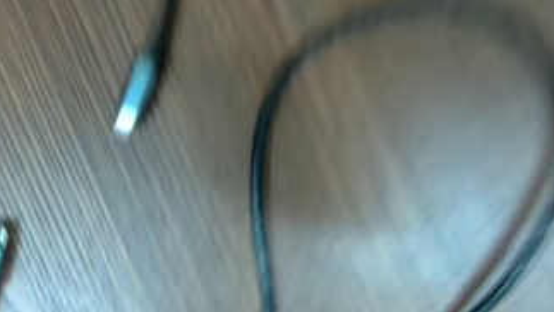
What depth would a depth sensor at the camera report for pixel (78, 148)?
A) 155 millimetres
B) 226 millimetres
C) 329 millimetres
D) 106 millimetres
B
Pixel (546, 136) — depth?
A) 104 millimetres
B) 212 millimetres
B
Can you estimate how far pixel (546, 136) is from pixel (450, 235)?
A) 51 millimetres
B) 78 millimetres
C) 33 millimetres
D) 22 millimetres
A
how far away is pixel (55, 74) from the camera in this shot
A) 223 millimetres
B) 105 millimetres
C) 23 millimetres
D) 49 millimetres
A
